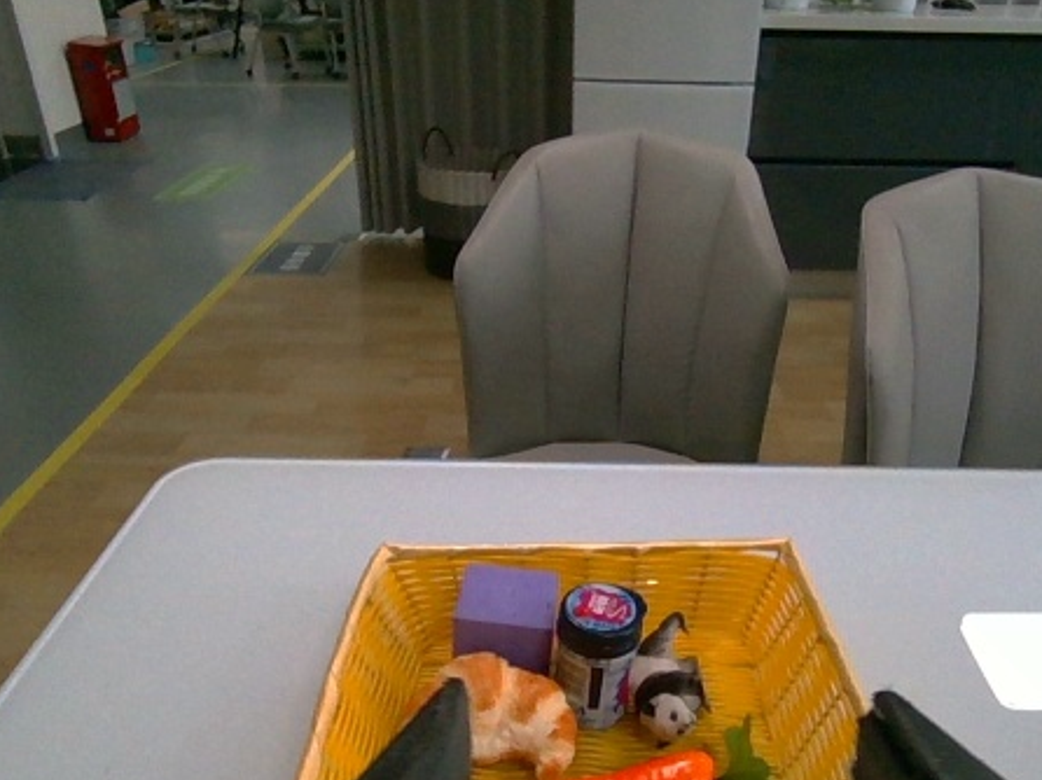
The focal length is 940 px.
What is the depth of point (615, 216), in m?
1.236
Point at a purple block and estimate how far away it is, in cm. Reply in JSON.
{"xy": [505, 608], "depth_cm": 54.2}
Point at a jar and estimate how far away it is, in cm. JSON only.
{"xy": [599, 627], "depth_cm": 50.0}
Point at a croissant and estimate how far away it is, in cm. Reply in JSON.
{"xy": [519, 708], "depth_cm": 50.6}
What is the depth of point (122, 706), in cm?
58.1
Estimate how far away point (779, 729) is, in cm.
53.8
